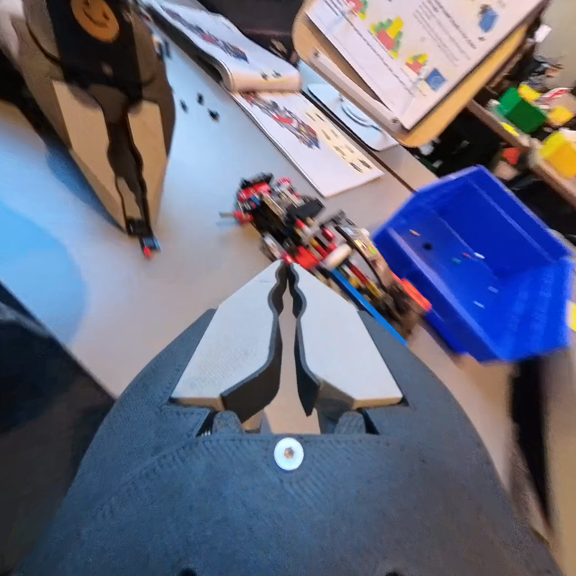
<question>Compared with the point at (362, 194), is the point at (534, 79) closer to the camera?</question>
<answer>nope</answer>
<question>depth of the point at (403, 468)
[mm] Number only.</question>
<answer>48</answer>
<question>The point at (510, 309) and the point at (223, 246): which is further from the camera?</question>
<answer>point at (510, 309)</answer>
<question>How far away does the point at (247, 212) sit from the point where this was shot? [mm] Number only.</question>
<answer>265</answer>
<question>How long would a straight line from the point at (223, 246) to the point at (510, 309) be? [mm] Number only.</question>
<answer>404</answer>
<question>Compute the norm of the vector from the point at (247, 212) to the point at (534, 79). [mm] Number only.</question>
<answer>4566</answer>
